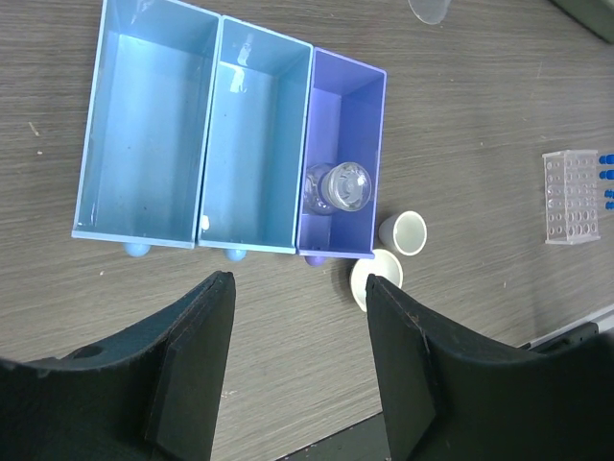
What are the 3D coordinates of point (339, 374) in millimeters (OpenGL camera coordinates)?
(33, -151, -403)

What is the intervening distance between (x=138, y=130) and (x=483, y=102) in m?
0.42

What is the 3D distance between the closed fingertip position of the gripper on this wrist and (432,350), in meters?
0.08

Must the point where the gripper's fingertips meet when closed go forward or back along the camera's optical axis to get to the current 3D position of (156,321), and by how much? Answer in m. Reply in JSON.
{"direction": "back", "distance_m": 0.057}

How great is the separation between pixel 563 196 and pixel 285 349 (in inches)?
19.29

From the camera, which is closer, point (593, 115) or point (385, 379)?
point (385, 379)

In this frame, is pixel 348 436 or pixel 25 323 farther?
pixel 348 436

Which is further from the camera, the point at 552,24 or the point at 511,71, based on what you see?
the point at 552,24

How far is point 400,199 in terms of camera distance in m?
0.43

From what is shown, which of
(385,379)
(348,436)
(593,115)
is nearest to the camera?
(385,379)

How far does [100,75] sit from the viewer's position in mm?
248

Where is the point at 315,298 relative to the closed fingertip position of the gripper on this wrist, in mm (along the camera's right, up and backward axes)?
(11, -49, -238)

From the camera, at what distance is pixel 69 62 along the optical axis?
0.29 metres

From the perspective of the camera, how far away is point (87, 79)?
0.29 m

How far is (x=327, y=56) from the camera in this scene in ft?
1.02

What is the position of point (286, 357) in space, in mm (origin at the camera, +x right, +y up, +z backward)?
(-21, -125, -375)

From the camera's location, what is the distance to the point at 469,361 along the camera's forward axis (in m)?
0.06

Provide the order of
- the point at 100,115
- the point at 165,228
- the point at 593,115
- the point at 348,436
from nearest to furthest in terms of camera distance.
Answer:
the point at 100,115 < the point at 165,228 < the point at 348,436 < the point at 593,115

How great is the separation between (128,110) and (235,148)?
9.3 centimetres

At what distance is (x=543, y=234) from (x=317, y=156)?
387mm

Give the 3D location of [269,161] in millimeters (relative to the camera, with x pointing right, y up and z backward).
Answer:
(-37, 67, -361)

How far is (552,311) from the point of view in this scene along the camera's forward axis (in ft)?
1.86

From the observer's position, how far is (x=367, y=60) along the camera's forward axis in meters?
0.41

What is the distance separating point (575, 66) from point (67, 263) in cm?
72.5

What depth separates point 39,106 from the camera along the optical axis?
28.1 cm

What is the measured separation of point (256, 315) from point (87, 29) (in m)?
0.28

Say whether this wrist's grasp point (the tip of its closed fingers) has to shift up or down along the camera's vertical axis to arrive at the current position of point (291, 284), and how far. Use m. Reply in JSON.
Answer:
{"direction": "down", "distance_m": 0.034}
